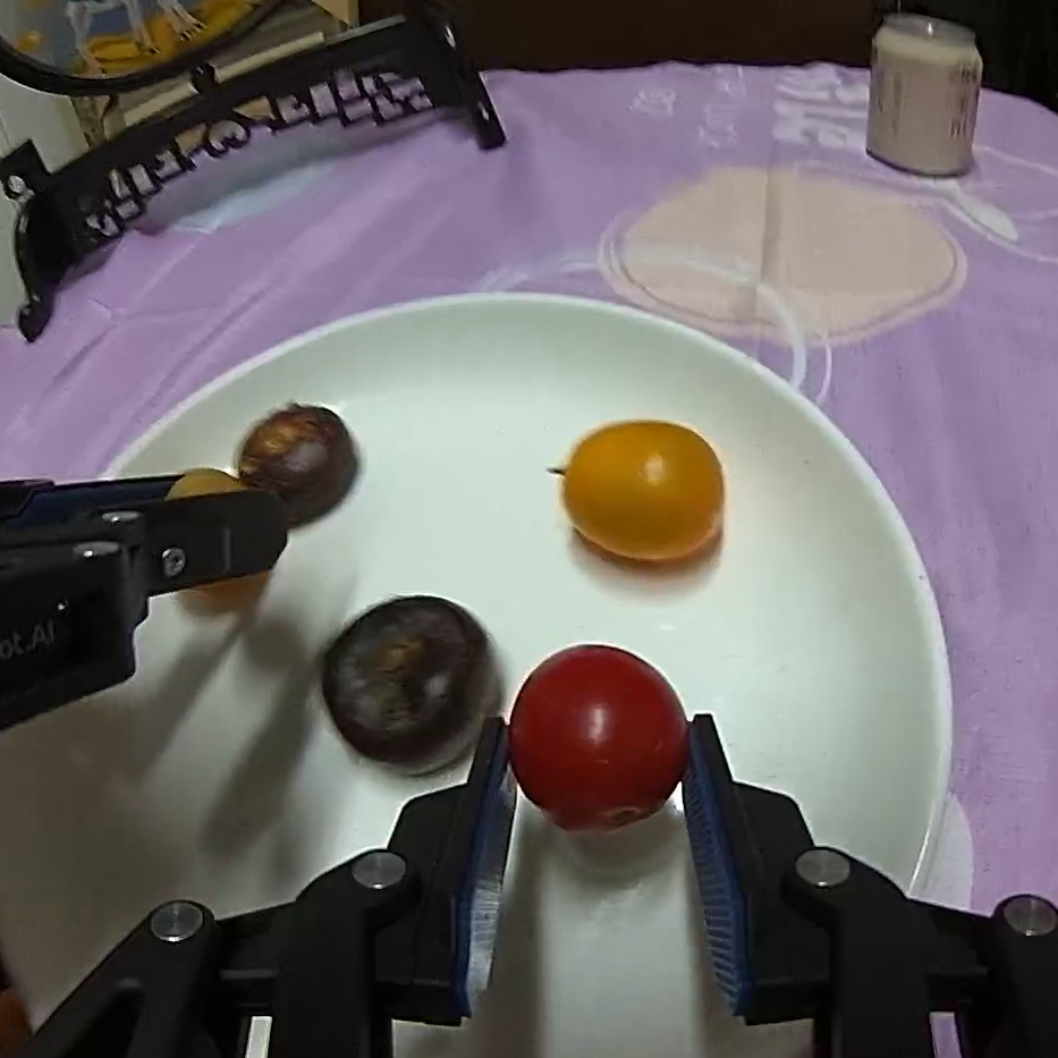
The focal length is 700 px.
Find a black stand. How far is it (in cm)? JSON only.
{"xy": [193, 49], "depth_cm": 31.7}
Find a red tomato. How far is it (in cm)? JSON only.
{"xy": [599, 737], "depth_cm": 10.4}
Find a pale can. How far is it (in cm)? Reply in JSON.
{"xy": [922, 94], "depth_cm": 28.3}
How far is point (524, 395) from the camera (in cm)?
21.5
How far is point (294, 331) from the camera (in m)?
0.282
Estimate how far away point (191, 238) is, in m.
0.397
